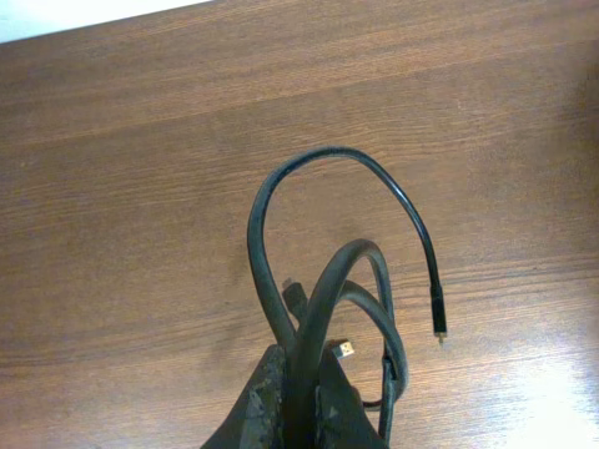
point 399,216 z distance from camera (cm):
45.7
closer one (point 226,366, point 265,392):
point 265,392
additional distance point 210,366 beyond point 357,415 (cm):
38.9
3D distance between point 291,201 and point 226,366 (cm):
19.8
